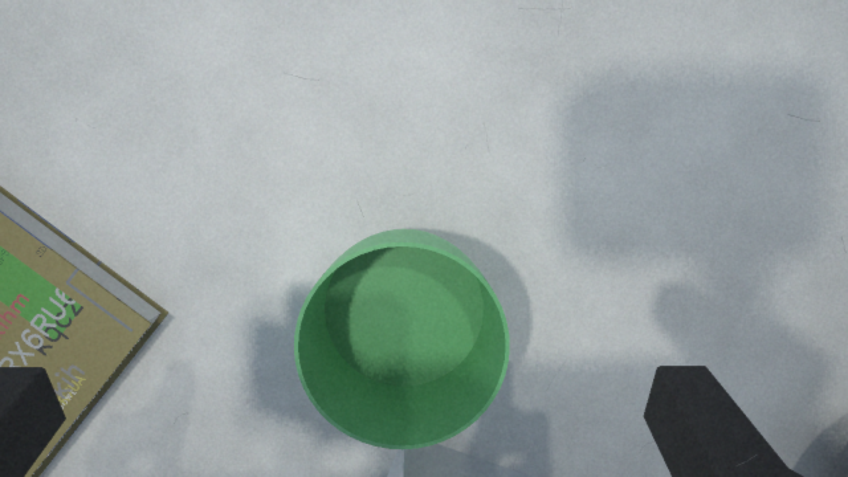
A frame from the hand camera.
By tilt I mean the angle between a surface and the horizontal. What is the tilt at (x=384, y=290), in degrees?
0°.
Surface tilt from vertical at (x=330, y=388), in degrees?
1°.
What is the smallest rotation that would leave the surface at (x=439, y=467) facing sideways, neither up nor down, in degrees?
0°.
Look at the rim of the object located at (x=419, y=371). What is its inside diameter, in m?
0.059 metres.
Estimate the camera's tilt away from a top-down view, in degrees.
8°.
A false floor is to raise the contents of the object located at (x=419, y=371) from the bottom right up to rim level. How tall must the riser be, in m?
0.040 metres.
